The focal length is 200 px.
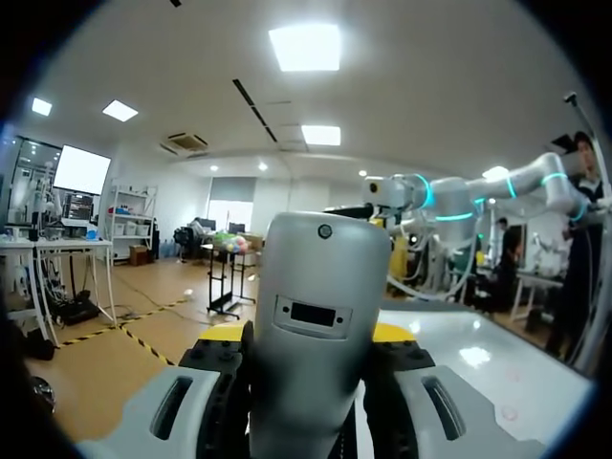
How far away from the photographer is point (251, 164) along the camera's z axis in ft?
14.552

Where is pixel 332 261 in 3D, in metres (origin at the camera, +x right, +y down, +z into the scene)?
(0.007, 0.008, 0.067)

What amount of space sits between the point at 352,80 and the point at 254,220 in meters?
4.131

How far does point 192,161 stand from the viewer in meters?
4.023

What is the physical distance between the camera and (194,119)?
7.955 ft

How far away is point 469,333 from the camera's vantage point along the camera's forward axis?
34.2 centimetres

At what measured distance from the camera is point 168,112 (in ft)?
6.846

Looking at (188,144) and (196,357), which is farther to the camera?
(188,144)

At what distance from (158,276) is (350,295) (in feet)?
12.251

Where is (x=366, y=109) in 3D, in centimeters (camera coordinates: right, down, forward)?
(73.1, -166.6, 220.3)

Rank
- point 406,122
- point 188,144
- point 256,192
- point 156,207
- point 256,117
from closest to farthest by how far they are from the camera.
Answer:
1. point 406,122
2. point 256,117
3. point 188,144
4. point 156,207
5. point 256,192

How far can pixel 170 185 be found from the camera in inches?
161.92

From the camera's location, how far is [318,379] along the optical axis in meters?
0.067

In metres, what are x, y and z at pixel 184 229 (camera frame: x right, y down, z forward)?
(-3.185, -0.194, 4.386)

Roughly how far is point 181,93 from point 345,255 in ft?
9.947

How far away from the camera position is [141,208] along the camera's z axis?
11.227 feet

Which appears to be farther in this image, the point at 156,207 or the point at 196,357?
the point at 156,207

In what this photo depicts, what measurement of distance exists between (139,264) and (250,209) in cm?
312.2

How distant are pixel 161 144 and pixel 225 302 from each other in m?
3.597

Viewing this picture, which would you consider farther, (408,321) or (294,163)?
(294,163)

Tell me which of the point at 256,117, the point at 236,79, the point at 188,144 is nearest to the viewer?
the point at 236,79

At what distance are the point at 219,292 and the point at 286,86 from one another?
2.805 m

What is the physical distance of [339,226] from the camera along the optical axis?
0.069m
